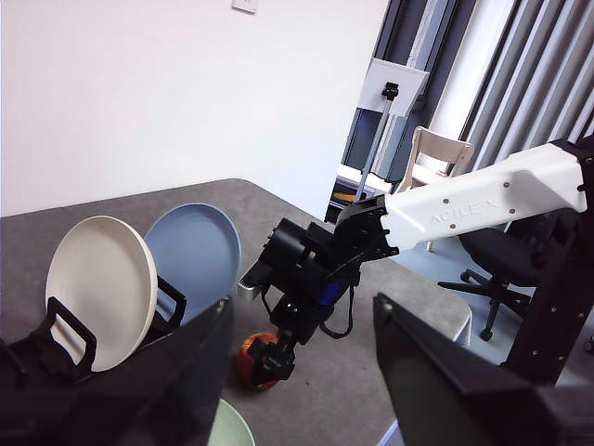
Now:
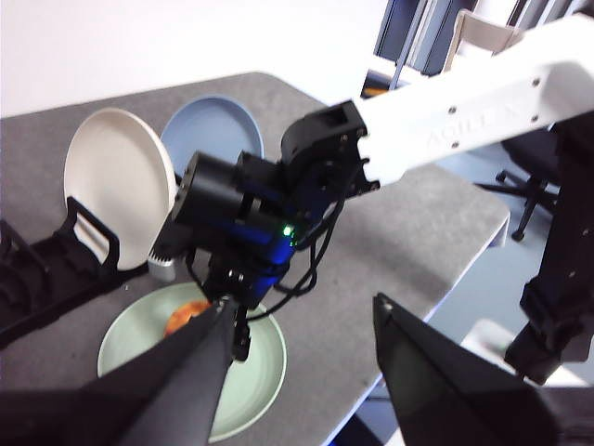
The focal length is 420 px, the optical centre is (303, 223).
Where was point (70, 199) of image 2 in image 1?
[51, 299]
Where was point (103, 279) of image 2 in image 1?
[77, 380]
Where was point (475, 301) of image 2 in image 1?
hidden
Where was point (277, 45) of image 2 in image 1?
[254, 157]
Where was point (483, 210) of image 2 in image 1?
[446, 309]
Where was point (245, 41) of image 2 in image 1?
[225, 153]
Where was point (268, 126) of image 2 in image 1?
[245, 228]
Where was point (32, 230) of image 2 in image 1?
[9, 331]
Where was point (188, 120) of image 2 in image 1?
[171, 225]
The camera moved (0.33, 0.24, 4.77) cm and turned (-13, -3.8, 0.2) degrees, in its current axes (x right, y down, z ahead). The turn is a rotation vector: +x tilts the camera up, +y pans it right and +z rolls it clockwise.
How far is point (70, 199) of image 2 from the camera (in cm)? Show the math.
Same point in image 1: (51, 299)
Lens distortion: small
With the camera's turn undone = (51, 299) rotated by (13, 3.8, -0.2) degrees = (91, 203)
Parallax in x = 91 - 70 = 21 px
Pixels from centre = 91 - 303 = -212 px
Depth = (focal length · move right - pixels from centre · move ahead) / parallax = (420 · 0.33 - (-212) · 4.77) / 21 = (138.6 - (-1011.24)) / 21 = 1149.84 / 21 = 54.8 cm
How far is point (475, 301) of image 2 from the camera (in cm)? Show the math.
Same point in image 1: hidden, so can't triangulate
Estimated depth ≈ 185.5 cm
